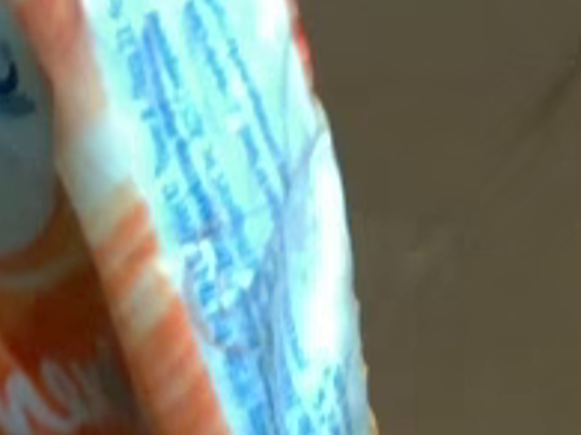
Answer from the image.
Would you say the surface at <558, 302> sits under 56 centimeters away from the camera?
Yes
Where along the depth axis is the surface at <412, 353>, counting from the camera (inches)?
13.5
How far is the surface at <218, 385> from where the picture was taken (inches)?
3.0
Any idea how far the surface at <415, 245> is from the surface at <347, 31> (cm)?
8.5
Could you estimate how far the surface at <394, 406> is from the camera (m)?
0.370
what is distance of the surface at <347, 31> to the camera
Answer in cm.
24.2
